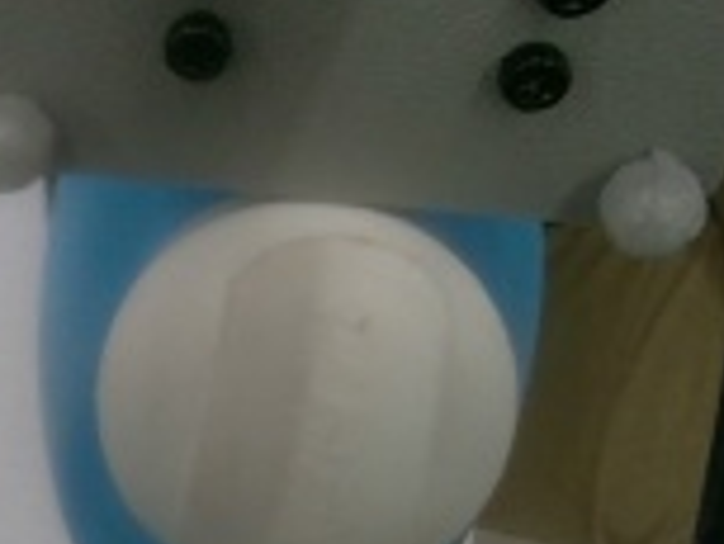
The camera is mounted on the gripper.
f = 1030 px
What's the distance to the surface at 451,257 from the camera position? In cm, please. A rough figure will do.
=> 6 centimeters
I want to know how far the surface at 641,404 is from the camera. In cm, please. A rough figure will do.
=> 48 centimeters
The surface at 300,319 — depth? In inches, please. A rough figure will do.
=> 2 inches
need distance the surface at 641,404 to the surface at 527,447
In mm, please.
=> 54 millimeters
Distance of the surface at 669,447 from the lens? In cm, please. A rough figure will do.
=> 47 centimeters
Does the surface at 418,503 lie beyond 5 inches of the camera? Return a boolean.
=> False
